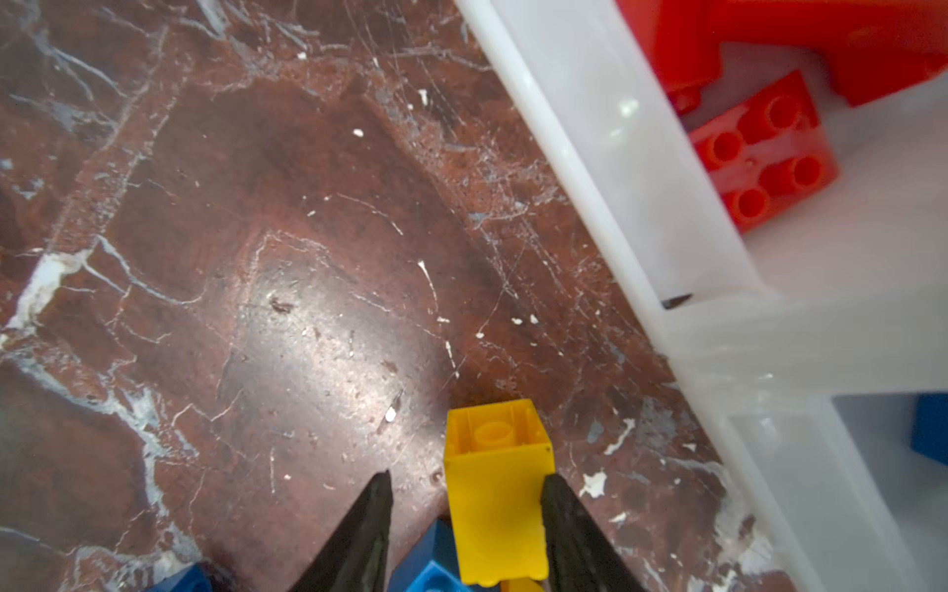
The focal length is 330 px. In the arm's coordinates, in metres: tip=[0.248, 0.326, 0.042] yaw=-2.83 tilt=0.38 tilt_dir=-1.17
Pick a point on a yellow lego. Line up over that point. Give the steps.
Yellow lego: pixel (495, 502)
Where the gripper would land: (465, 482)
Offset right in the picture ≈ 0.008 m
Offset up in the picture ≈ -0.006 m
Picture right, in the arm's axes = (cos(yaw), sin(yaw)) = (cos(-2.83), sin(-2.83)) = (-0.952, -0.307)
Picture up, in the arm's axes = (-sin(yaw), cos(yaw)) = (0.307, -0.952)
Move = offset right · picture right + offset up · picture up = 0.008 · (-0.952, -0.307) + (-0.006) · (0.307, -0.952) = (-0.009, 0.003) m
Target = tip + move = (0.248, 0.326) + (-0.009, 0.003) = (0.239, 0.329) m
Length of the move = √((-0.009)² + 0.003²) = 0.009 m
Lined up before the move (within 0.02 m)? 0.009 < 0.02, so yes
